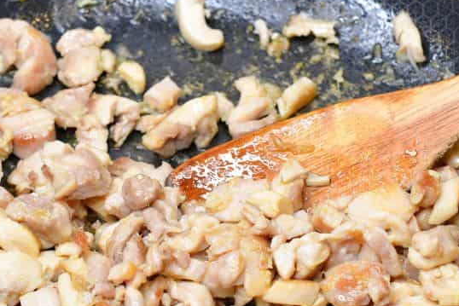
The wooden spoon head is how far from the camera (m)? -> 0.545 meters.
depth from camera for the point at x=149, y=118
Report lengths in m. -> 0.572 meters.
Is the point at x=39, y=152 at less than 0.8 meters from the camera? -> Yep.
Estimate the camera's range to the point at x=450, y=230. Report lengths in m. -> 0.532 meters.
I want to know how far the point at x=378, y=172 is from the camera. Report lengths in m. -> 0.543 meters.
